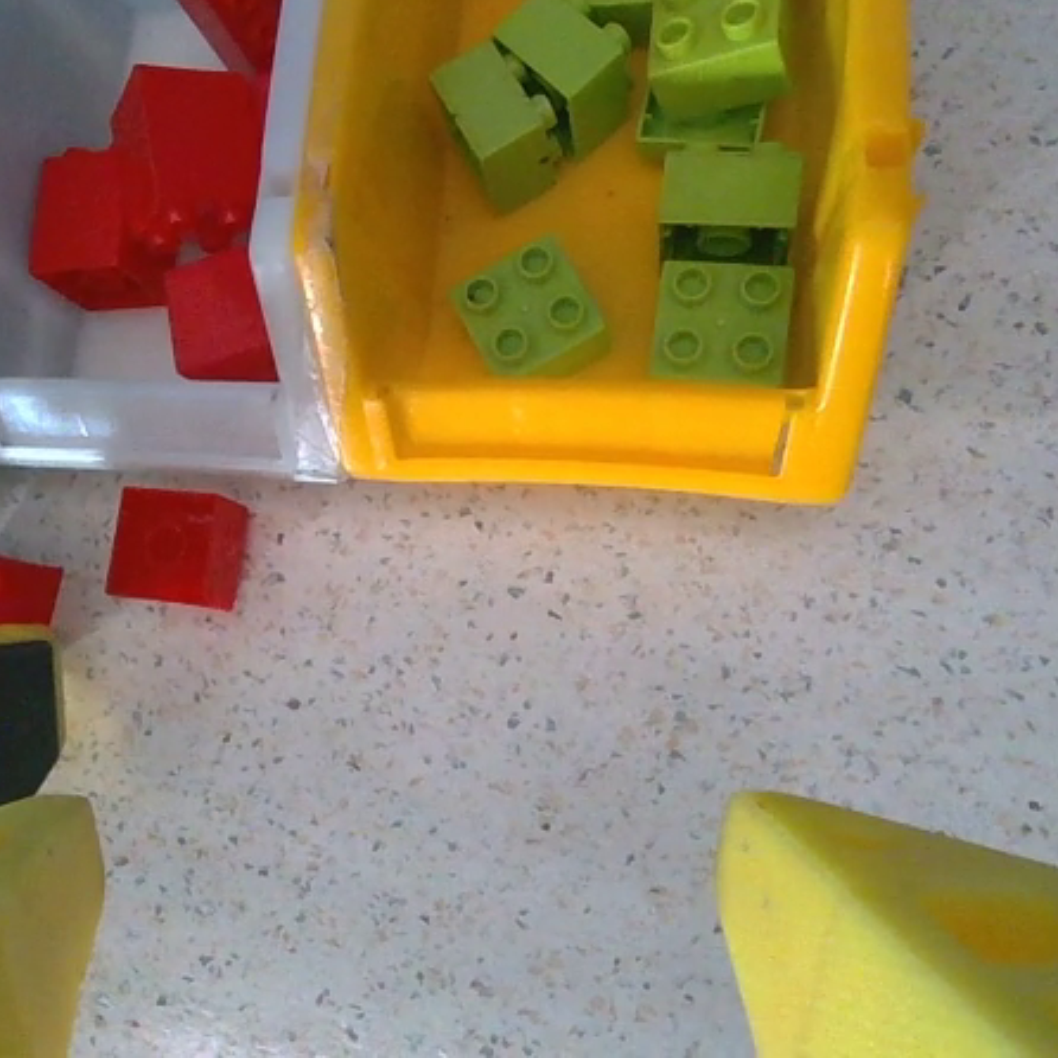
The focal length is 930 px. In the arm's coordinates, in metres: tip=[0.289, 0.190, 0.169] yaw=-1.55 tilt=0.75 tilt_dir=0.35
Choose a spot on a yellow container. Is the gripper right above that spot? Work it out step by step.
Yellow container: pixel (397, 226)
Going straight down, the gripper lands at: (578, 770)
Gap right in the image: about -0.033 m
Gap up in the image: about 0.136 m
Image right, in the arm's axes = (cos(yaw), sin(yaw)) = (cos(-1.55), sin(-1.55)) = (0.021, -1.000)
Image up, in the arm's axes = (-sin(yaw), cos(yaw)) = (1.000, 0.021)
Move = gap right * image right + gap up * image up = -0.033 * (0.021, -1.000) + 0.136 * (1.000, 0.021) = (0.135, 0.036) m
Goal = tip + move = (0.289, 0.190) + (0.135, 0.036) = (0.424, 0.226) m
Distance to move = sqrt(0.135^2 + 0.036^2) = 0.140 m
Lined up (within 0.02 m)? 0.140 >= 0.02, so no
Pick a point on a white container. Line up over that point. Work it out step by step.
White container: pixel (39, 15)
Going straight down, the gripper lands at: (578, 770)
Gap right in the image: about -0.143 m
Gap up in the image: about 0.222 m
Image right, in the arm's axes = (cos(yaw), sin(yaw)) = (cos(-1.55), sin(-1.55)) = (0.021, -1.000)
Image up, in the arm's axes = (-sin(yaw), cos(yaw)) = (1.000, 0.021)
Move = gap right * image right + gap up * image up = -0.143 * (0.021, -1.000) + 0.222 * (1.000, 0.021) = (0.219, 0.148) m
Goal = tip + move = (0.289, 0.190) + (0.219, 0.148) = (0.508, 0.338) m
Distance to move = sqrt(0.219^2 + 0.148^2) = 0.264 m
Lined up before the move (within 0.02 m)? 0.264 >= 0.02, so no
